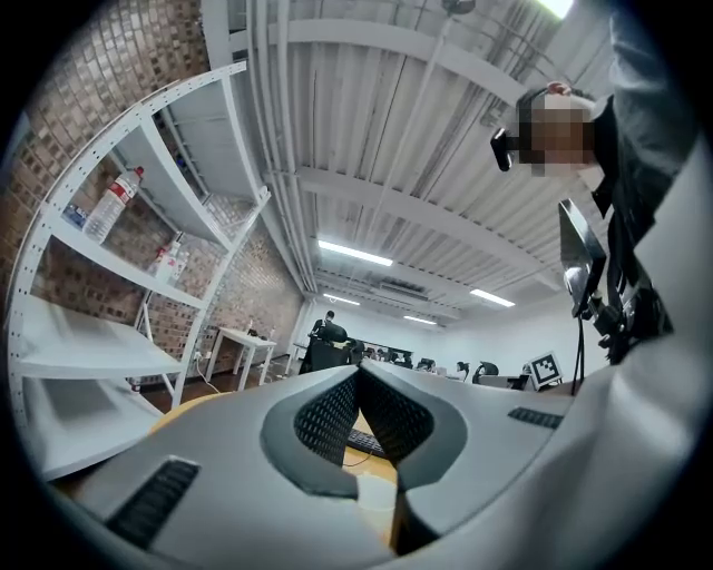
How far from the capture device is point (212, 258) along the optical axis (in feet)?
4.610

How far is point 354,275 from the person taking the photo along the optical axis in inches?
178.26

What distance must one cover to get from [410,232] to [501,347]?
11.209 ft

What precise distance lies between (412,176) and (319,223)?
181.3cm

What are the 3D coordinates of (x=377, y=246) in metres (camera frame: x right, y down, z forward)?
(0.355, -0.725, 3.157)

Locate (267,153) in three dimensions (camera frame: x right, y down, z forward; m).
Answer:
(-0.918, -1.334, 1.325)

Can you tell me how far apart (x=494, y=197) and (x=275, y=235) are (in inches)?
125.32

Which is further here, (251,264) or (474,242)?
(251,264)

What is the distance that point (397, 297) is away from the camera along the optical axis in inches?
169.83

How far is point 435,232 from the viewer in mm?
2383

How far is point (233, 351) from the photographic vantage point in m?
2.119

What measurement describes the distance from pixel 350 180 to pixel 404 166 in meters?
0.661

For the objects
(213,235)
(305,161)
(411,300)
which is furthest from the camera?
(411,300)

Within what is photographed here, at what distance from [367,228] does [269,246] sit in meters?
1.666

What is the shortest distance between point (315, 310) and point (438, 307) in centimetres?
353.5

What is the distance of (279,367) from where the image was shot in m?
3.346

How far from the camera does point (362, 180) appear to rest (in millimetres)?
1873

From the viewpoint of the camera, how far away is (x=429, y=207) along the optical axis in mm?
1920

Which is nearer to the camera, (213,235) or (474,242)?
(213,235)

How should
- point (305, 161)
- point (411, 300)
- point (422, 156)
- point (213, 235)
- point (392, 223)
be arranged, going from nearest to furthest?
1. point (213, 235)
2. point (422, 156)
3. point (305, 161)
4. point (392, 223)
5. point (411, 300)

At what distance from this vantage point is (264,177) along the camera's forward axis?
5.590 feet

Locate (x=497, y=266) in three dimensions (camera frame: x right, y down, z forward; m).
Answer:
(2.551, -0.326, 2.571)

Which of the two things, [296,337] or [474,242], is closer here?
[474,242]
